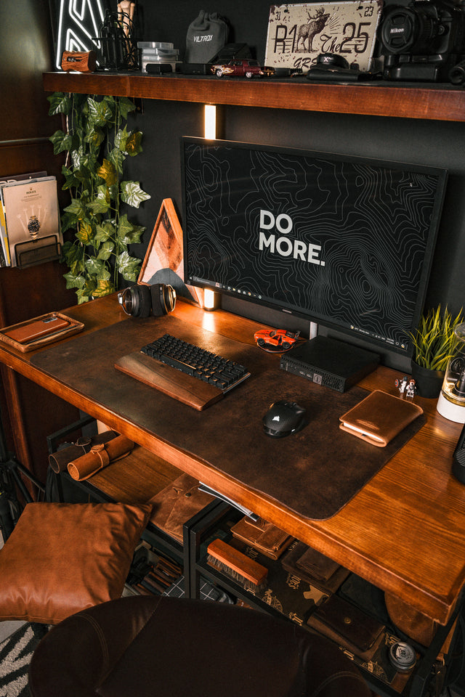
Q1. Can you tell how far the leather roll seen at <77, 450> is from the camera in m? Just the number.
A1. 2.04

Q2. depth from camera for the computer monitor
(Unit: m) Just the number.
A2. 1.75

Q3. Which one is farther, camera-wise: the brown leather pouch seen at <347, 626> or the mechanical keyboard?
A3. mechanical keyboard

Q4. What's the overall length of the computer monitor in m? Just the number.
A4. 0.59

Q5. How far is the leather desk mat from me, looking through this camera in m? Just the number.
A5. 1.64

